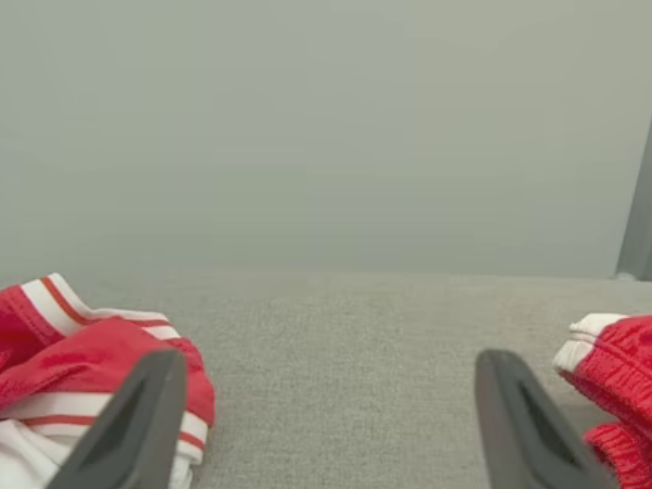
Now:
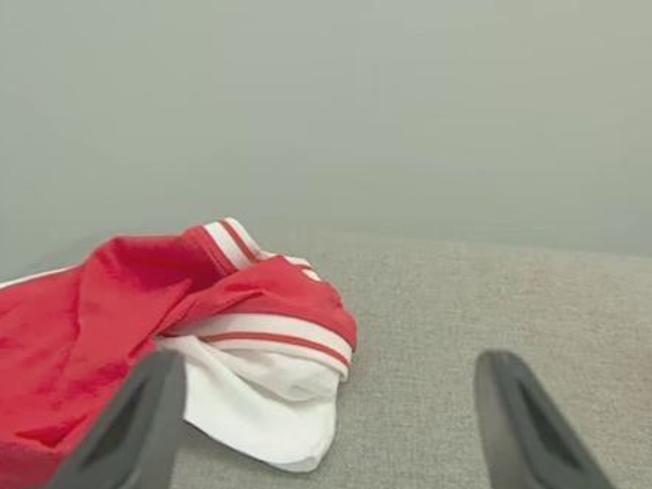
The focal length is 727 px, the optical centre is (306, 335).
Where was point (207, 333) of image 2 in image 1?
[29, 415]
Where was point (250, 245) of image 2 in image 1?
[77, 306]
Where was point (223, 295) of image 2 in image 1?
[40, 371]
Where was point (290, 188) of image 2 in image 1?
[194, 215]
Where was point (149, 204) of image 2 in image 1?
[42, 239]
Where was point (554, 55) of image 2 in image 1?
[462, 64]
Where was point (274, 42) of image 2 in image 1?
[163, 60]
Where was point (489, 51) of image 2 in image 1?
[393, 62]
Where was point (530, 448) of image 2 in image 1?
on the gripper
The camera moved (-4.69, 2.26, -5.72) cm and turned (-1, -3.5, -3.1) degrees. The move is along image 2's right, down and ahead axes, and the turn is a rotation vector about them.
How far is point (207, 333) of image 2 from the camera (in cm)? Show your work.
Same point in image 1: (29, 415)
Lens distortion: small
With the camera's turn undone = (29, 415) rotated by (1, 3.5, 3.1) degrees = (76, 387)
Parallax in x = 76 − 207 = -131 px
Pixels from centre = 76 − 306 = -230 px
Depth = (focal length × move right − pixels from centre × move ahead) / parallax = (727 × (-4.69) − (-230) × (-5.72)) / (-131) = (-3409.63 − 1315.6) / (-131) = -4725.23 / (-131) = 36.1 cm
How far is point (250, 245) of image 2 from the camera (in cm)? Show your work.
Same point in image 1: (77, 306)
Lens distortion: small
With the camera's turn undone = (77, 306) rotated by (1, 3.5, 3.1) degrees = (127, 283)
Parallax in x = 127 − 250 = -123 px
Pixels from centre = 127 − 306 = -179 px
Depth = (focal length × move right − pixels from centre × move ahead) / parallax = (727 × (-4.69) − (-179) × (-5.72)) / (-123) = (-3409.63 − 1023.88) / (-123) = -4433.51 / (-123) = 36.0 cm
